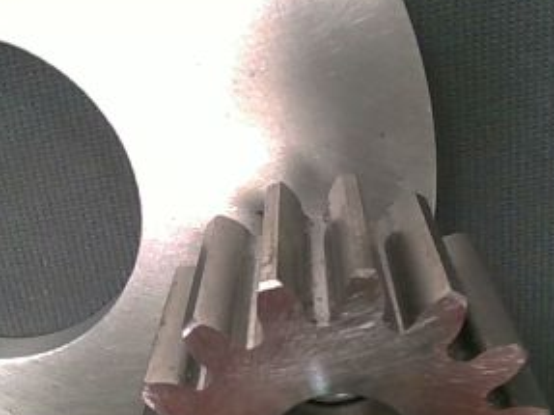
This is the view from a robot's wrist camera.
* **3D dist the silver disc seen at <232, 51> to the spot at <487, 83>:** 3.8 cm
* **3D dist the spot at <375, 147> to the spot at <512, 101>:** 2.2 cm
* **3D dist the spot at <520, 219> to the spot at <230, 340>:** 6.7 cm
* **3D dist the spot at <20, 107> to the spot at <128, 226>:** 2.4 cm
* **the spot at <375, 147> z distance from camera:** 10.9 cm
* **closer one (the spot at <230, 340>, the spot at <512, 101>):** The spot at <230, 340>
